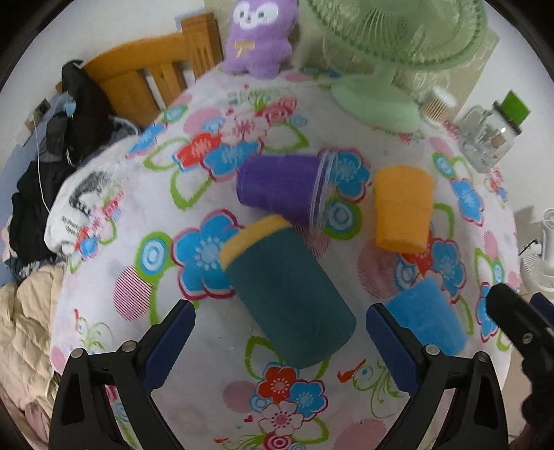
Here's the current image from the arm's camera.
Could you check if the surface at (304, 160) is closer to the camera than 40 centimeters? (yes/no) yes
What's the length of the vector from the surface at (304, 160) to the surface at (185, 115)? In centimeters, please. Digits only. 25.6
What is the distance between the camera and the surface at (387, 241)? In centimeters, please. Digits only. 17.7
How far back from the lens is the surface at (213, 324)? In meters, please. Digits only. 0.181
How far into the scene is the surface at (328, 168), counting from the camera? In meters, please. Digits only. 0.151
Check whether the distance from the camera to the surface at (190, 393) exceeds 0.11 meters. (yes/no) yes
